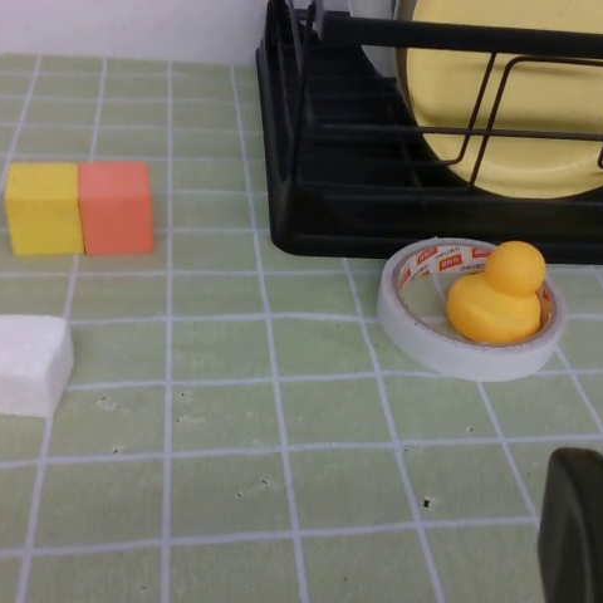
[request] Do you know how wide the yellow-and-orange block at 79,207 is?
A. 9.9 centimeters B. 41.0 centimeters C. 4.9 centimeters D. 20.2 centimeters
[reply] C
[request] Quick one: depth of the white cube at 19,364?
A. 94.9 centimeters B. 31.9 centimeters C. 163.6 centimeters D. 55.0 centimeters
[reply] B
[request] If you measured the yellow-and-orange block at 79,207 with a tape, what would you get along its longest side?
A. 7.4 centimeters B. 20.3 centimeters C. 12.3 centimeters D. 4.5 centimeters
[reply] A
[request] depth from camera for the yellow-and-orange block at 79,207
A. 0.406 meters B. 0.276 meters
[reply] A
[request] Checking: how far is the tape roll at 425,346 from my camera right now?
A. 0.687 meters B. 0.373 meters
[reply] B
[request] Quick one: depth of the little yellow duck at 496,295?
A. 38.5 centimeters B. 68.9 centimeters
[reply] A
